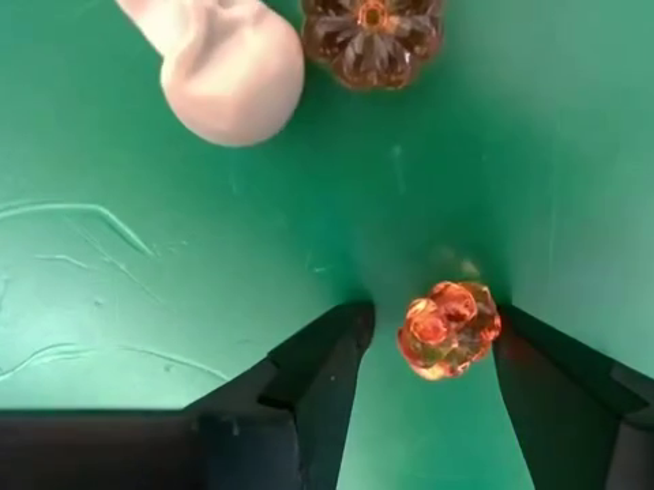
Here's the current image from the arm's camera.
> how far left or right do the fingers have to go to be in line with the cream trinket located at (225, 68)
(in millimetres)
35 mm to the left.
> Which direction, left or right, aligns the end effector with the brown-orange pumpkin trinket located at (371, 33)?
Left.
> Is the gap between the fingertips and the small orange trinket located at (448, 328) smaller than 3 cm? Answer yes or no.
Yes.
